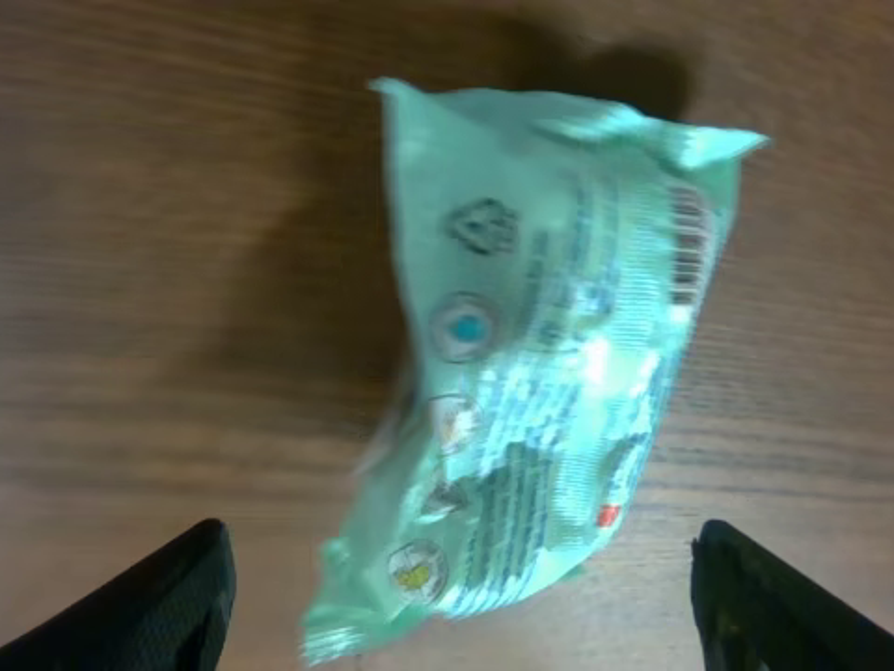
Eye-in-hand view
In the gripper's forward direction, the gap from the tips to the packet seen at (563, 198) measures 33 mm.
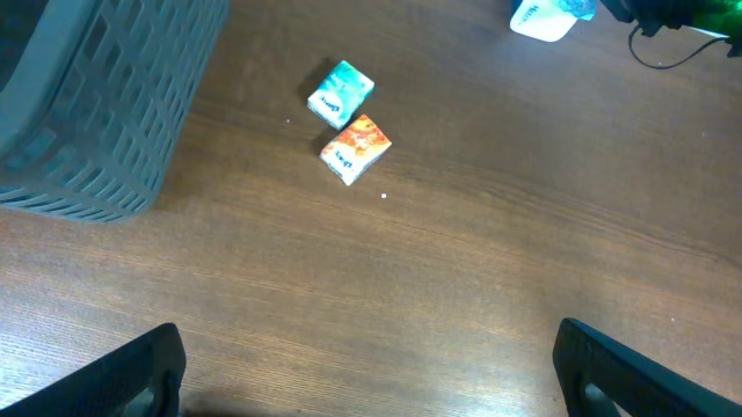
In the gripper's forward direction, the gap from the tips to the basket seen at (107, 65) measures 191 mm.
